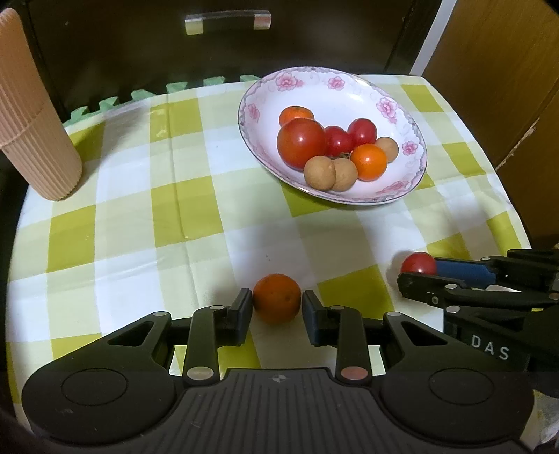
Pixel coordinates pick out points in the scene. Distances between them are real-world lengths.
how far between the spot at pixel (274, 202) and the spot at pixel (199, 228)
A rough figure will do. Reply in plain English. Answer: The real-world distance between the spot at pixel (274, 202) and the spot at pixel (199, 228) is approximately 6 cm.
From this vantage point, how far off is the spot at pixel (237, 383)? A rough figure will do. Reply in plain English. Answer: Relative to the camera, the spot at pixel (237, 383) sits at a depth of 6 cm.
Range to the spot at pixel (338, 321)? A rough figure will do. Reply in plain English. Answer: The spot at pixel (338, 321) has a depth from the camera of 10 cm.
Quick one: the spot at pixel (218, 262) nearer the lens than the spot at pixel (487, 315)? True or false? Answer: False.
Distance, the spot at pixel (491, 210) to the spot at pixel (487, 315)? A rough figure will do. Reply in plain English. Answer: distance from the spot at pixel (491, 210) to the spot at pixel (487, 315) is roughly 24 cm
Find the depth of the spot at pixel (274, 202). A rough figure will do. Reply in plain English. Answer: In camera coordinates, the spot at pixel (274, 202) has a depth of 21 cm.
Camera-to-spot at pixel (199, 228) range? A rough figure will do. Reply in plain English. Answer: The camera sees the spot at pixel (199, 228) at a depth of 20 cm.
How far into the scene is the spot at pixel (491, 210), counting from the camera? A rough figure will do. Reply in plain English. Answer: Looking through the camera, the spot at pixel (491, 210) is about 24 cm away.
